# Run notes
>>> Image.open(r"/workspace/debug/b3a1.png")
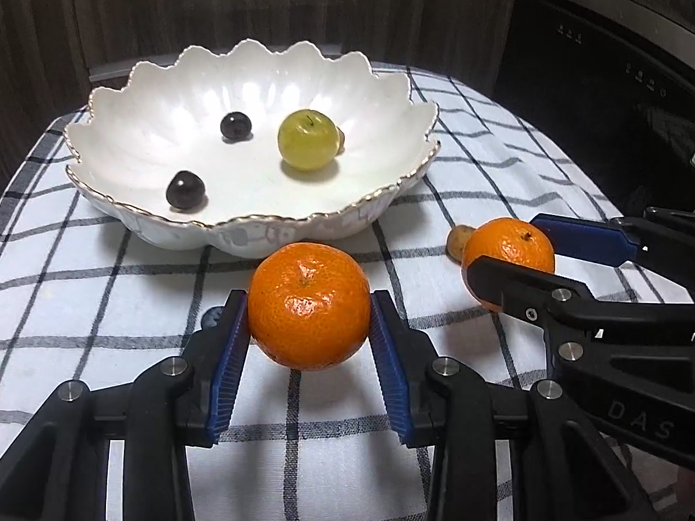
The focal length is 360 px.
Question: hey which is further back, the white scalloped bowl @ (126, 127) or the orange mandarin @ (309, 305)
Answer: the white scalloped bowl

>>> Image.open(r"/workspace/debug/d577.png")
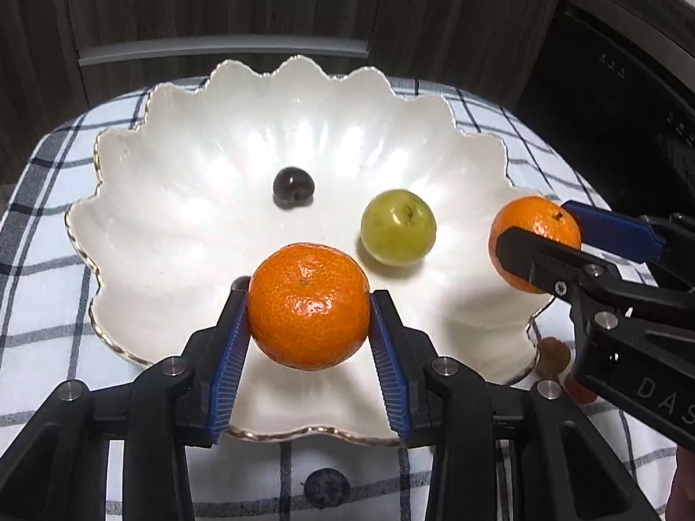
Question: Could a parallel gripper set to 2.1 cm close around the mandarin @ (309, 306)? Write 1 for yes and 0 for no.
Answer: 0

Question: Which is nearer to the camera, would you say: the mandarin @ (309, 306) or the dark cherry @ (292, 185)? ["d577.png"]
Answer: the mandarin

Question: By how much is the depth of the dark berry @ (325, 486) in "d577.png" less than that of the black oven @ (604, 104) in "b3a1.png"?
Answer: 33 cm

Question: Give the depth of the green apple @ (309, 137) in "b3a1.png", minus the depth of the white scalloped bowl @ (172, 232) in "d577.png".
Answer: 4 cm

